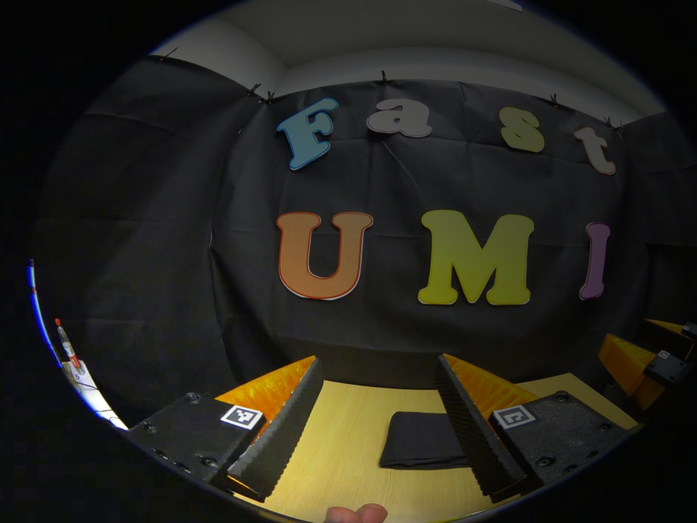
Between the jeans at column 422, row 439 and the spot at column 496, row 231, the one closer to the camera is the jeans at column 422, row 439.
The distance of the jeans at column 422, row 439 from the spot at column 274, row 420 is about 52.9 centimetres.
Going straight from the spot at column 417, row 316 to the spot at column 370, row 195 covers 41.2 centimetres.
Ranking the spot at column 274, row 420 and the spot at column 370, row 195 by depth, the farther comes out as the spot at column 370, row 195.
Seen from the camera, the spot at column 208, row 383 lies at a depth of 65.3 centimetres.
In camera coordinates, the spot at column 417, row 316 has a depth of 60.0 centimetres.
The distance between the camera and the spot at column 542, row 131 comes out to 49.1 centimetres.
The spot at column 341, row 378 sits 66.6 centimetres from the camera.
